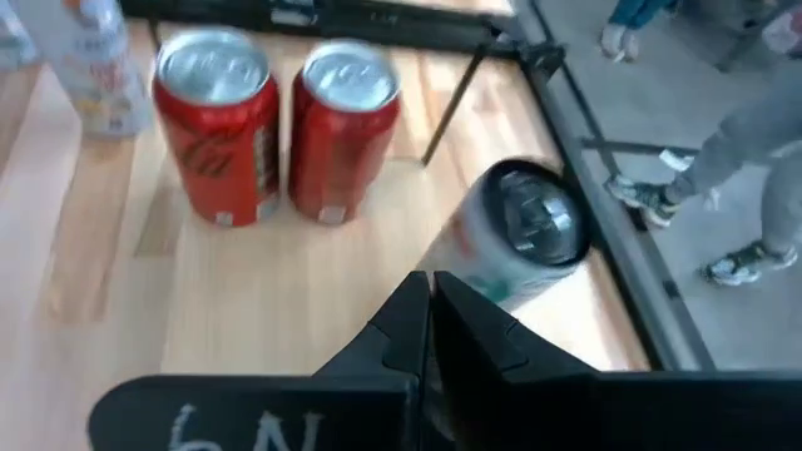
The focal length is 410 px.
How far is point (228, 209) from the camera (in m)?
0.27
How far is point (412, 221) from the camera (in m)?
0.34
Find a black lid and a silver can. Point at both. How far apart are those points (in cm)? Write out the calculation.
Black lid: at (539, 221), depth ≈ 16.8 cm
Silver can: at (77, 29), depth ≈ 26.9 cm
Offset in the image plane ≈ 30.1 cm
Depth offset = 26.9 − 16.8 = 10.1 cm
Straight-line distance = √(offset in the image plane² + depth offset²) = √(30.1² + 10.1²) = 31.7 cm
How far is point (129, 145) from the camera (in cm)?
35.8
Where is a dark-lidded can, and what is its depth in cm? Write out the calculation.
Pixel: (510, 244)
Edges: (461, 203), (567, 276)
Size in the image = √((567 − 461)² + (276 − 203)²) = 129 px
Physical size ≈ 5.2 cm
Depth = focal length × physical size / size in the image = 410 × 5.2 / 129 = 16.5 cm
